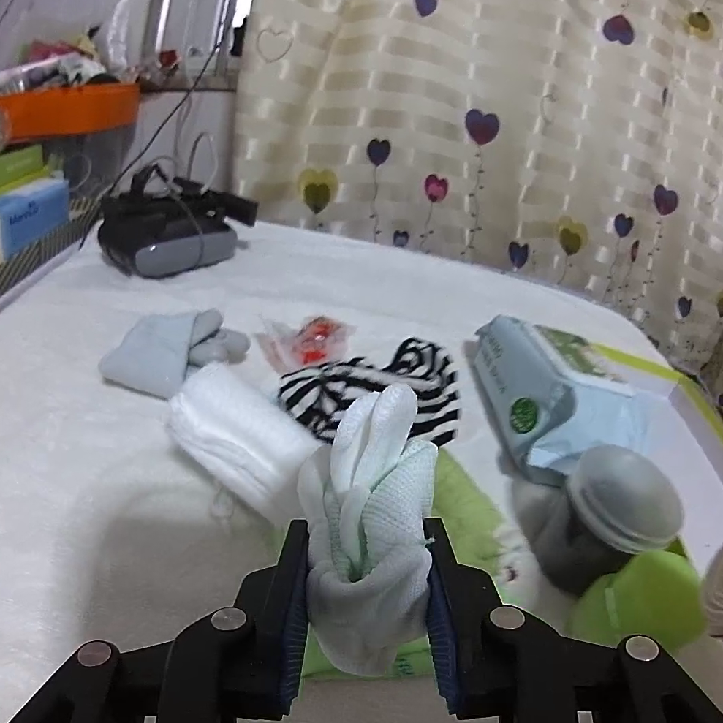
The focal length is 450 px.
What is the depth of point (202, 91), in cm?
60.8
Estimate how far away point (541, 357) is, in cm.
28.1
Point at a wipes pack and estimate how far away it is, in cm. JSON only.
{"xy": [555, 398], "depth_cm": 25.9}
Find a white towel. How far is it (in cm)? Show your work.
Pixel: (226, 425)
Edges: (217, 480), (279, 407)
Apparent span = √((279 − 217)² + (480 − 407)²) = 96 px
Real span ≈ 4.3 cm
Depth = focal length × real span / apparent span = 450 × 4.3 / 96 = 20.2 cm
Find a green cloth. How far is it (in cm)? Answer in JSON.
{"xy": [471, 517], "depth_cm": 20.0}
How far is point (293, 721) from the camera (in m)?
0.146
